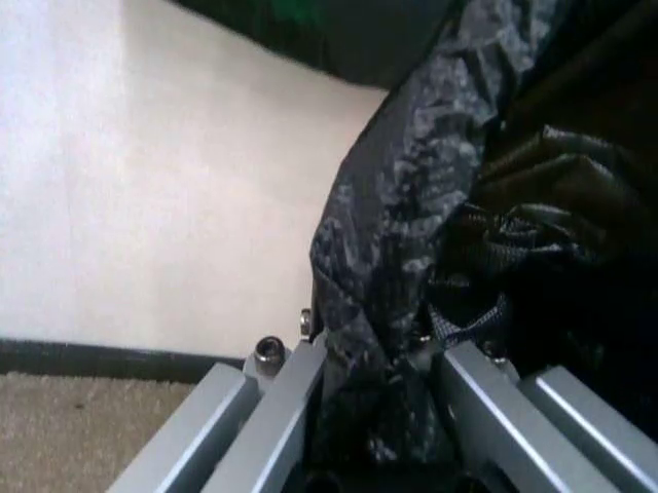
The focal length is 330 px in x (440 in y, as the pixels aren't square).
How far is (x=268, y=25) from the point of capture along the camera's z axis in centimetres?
19.9

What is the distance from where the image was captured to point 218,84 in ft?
0.80

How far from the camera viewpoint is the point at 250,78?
24.5 cm

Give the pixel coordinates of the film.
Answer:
[386,309]

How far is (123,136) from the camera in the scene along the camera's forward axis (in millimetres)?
257

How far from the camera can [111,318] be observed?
38.0 centimetres

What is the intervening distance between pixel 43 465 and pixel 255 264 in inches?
11.61

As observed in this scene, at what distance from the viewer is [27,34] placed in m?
0.21

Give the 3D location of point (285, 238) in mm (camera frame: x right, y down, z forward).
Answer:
(-44, -7, 346)

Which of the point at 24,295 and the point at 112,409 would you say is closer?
the point at 24,295

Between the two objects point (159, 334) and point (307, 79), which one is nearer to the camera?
point (307, 79)

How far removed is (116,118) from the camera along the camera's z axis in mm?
248

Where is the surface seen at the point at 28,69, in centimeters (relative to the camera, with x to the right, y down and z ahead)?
(-20.1, -9.0, 22.1)

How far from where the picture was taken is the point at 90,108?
0.791 ft

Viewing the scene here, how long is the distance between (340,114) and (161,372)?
367 mm

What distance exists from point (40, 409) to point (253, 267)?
0.961 ft

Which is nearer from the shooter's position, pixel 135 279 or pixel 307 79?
pixel 307 79

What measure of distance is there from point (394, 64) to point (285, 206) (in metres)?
0.15
